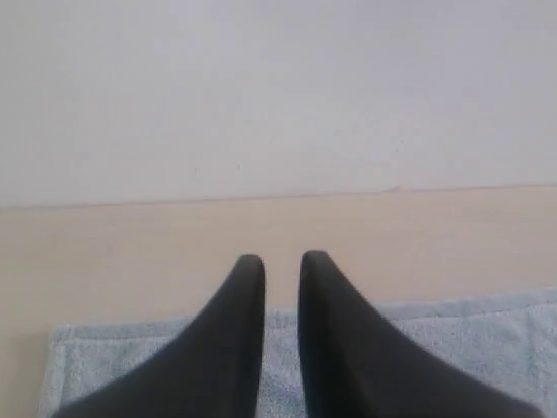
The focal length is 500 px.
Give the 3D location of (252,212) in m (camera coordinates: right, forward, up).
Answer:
(-0.033, 0.633, -0.004)

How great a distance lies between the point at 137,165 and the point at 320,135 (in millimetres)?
224

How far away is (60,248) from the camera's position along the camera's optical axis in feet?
1.789

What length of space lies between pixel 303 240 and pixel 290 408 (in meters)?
0.215

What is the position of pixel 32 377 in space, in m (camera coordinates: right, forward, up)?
(-0.202, 0.426, -0.138)

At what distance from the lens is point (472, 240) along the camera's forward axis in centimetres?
64.0

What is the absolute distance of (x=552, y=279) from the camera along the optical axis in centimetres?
59.9

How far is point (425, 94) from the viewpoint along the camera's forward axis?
610 mm

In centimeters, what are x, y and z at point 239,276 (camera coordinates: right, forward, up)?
(-0.8, 10.3, -1.4)

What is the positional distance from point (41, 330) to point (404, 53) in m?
0.471

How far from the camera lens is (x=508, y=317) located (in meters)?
0.544

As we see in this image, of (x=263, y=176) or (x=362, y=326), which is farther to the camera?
(x=263, y=176)

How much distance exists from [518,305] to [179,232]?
0.389 meters

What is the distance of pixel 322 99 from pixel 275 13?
119 millimetres

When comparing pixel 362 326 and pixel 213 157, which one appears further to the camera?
pixel 213 157

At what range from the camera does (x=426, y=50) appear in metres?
0.570

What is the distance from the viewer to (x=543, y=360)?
1.656 ft

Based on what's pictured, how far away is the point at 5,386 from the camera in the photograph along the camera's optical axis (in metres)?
0.418

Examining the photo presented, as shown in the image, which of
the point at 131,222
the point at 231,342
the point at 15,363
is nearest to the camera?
the point at 231,342

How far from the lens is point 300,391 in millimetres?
442

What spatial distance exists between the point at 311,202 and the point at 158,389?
605mm

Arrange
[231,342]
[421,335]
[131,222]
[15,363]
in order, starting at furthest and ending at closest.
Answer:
[131,222] → [421,335] → [15,363] → [231,342]

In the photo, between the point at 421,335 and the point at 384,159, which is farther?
the point at 384,159
